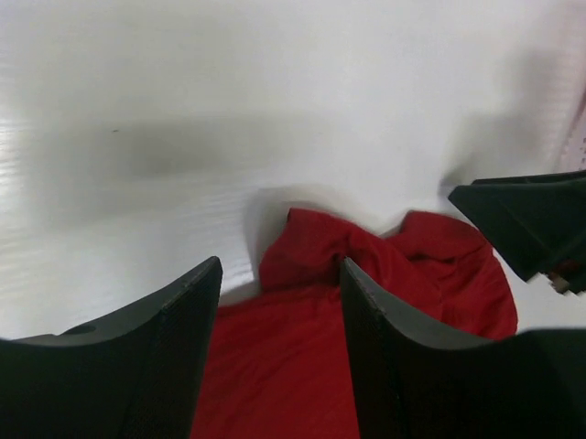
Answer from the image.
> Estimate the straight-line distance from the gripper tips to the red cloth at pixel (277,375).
I'd put it at 0.114 metres.
